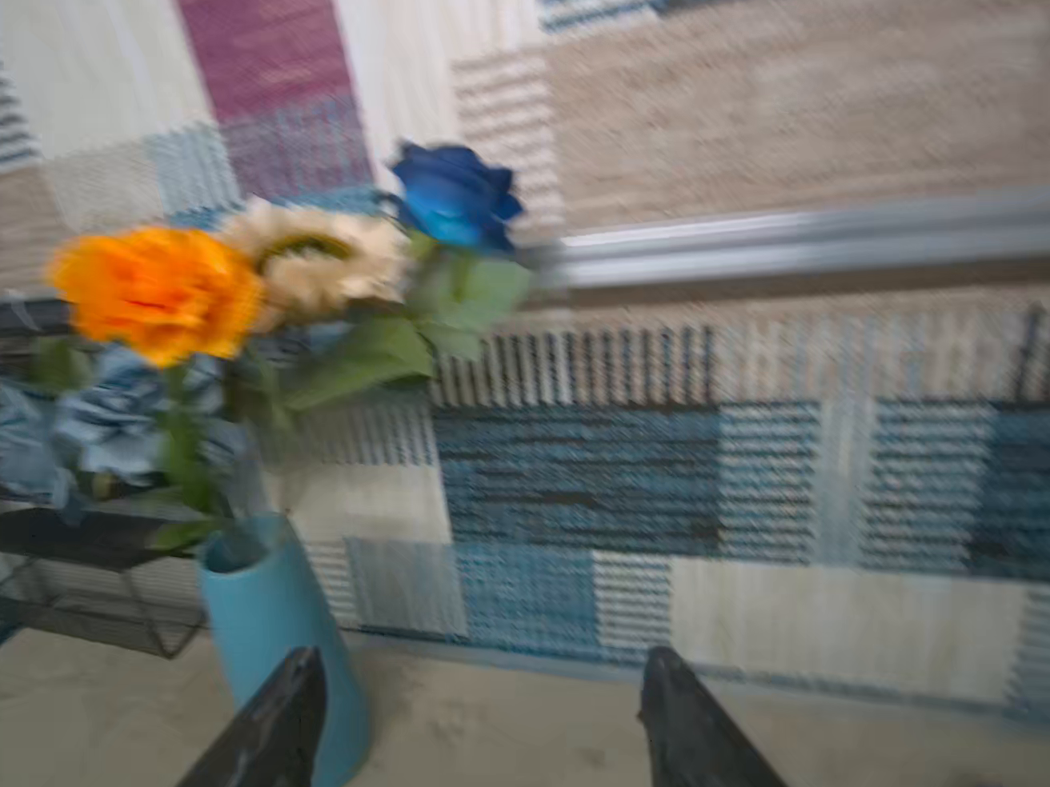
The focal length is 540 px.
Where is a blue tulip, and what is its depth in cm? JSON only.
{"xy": [460, 205], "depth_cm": 26.4}
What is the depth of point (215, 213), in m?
0.48
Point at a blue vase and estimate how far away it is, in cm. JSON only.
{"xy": [268, 611], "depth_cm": 38.8}
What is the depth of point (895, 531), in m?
0.42
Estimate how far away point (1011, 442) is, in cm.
37.5
